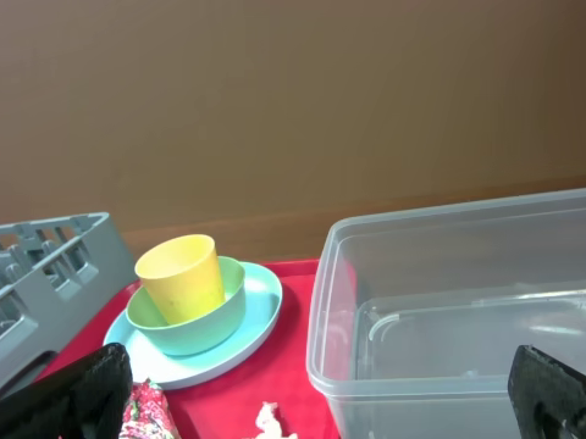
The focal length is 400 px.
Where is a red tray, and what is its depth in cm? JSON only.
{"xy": [216, 406], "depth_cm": 31.7}
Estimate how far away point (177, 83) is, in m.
0.581
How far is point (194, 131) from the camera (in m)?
0.612
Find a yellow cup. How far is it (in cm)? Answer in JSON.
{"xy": [178, 270], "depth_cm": 36.4}
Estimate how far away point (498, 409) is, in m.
0.190
